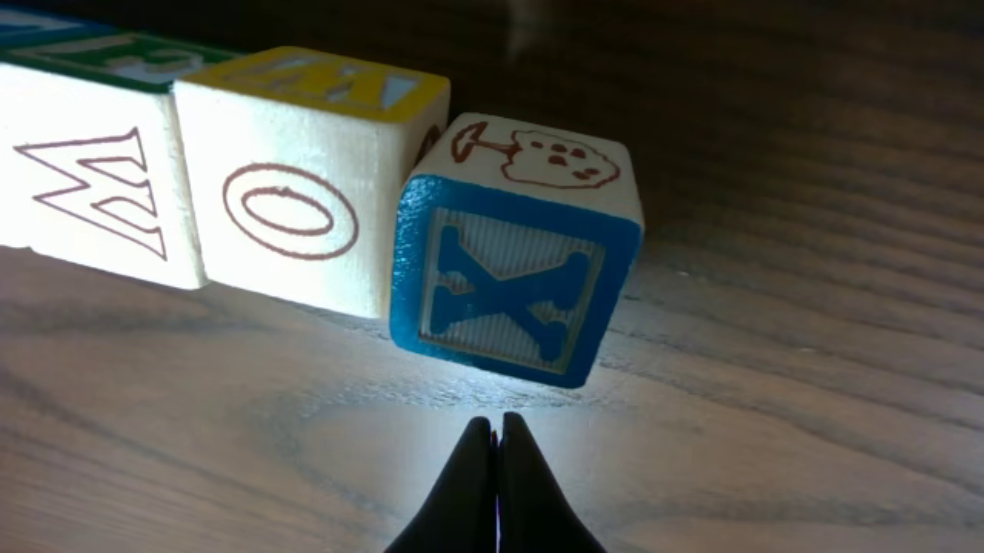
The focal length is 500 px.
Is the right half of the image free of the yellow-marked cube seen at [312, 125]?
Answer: yes
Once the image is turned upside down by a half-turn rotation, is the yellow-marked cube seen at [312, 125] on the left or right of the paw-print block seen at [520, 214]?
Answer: right
